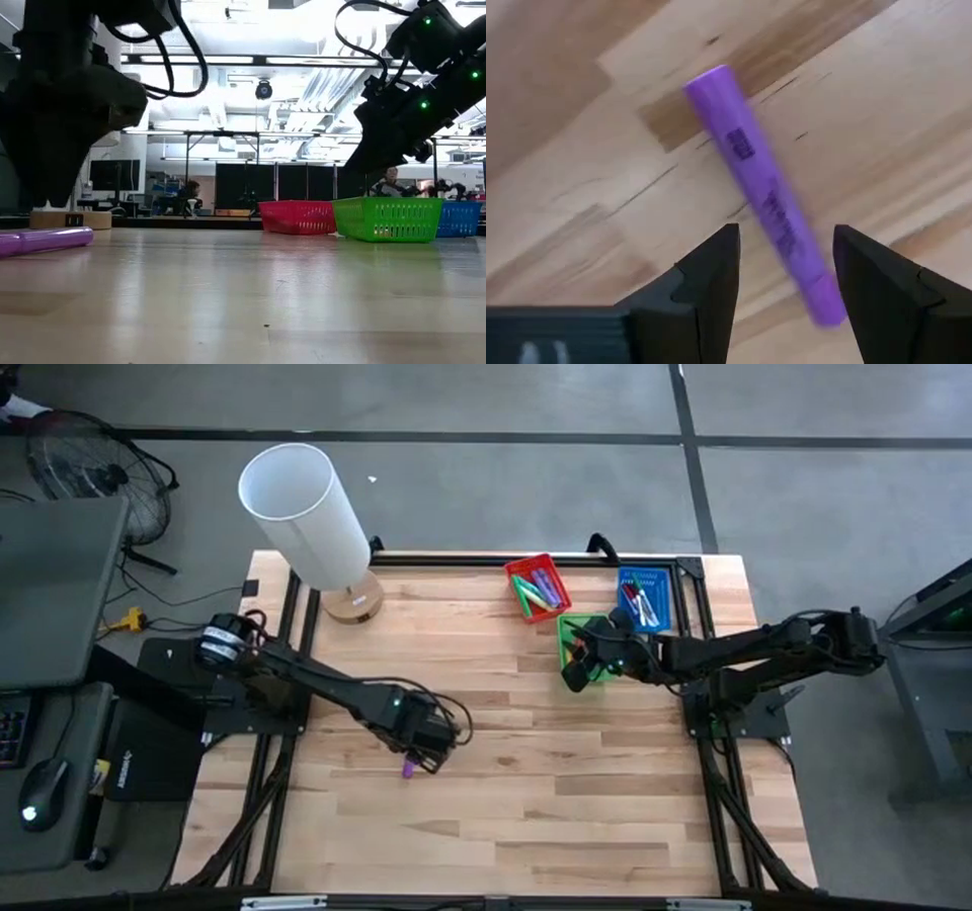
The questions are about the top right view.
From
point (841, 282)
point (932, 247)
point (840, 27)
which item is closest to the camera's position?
point (841, 282)

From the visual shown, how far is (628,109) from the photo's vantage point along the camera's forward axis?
13.2cm

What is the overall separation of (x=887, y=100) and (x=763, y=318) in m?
0.116

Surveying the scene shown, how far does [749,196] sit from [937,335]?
8.2cm

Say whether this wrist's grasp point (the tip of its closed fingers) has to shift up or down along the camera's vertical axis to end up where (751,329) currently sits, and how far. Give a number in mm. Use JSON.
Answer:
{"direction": "down", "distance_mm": 54}

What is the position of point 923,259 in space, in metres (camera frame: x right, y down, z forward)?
(0.090, 0.036, 0.142)

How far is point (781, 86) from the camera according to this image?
12.4cm

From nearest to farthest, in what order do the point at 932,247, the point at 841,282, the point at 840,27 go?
1. the point at 841,282
2. the point at 840,27
3. the point at 932,247

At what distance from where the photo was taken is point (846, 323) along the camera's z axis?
0.158 metres

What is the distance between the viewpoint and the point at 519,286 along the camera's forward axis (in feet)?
0.544

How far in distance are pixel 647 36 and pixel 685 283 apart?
0.311 feet

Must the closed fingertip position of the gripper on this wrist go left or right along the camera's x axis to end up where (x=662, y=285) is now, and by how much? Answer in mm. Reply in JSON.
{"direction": "left", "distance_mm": 34}

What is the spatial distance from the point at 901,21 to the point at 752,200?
85 mm

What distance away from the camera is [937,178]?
129 mm

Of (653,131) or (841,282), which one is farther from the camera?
(653,131)

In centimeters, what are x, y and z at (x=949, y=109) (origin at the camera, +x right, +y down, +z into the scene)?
(8.6, -2.8, 12.0)

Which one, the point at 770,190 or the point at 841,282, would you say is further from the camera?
the point at 770,190

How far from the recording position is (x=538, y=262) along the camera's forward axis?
16.0cm

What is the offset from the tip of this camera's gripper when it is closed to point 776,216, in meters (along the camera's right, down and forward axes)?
(-0.003, -0.007, 0.019)

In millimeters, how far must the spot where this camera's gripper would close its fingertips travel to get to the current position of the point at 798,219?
23

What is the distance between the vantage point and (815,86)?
122 mm

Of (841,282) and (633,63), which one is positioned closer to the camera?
(841,282)

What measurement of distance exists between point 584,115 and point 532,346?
0.368 ft

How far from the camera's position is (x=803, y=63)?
12.0cm

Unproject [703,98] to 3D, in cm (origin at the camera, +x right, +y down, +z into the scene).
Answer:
(-0.9, -2.9, 11.6)

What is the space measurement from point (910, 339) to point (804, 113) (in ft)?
0.288

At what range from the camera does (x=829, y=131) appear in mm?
128
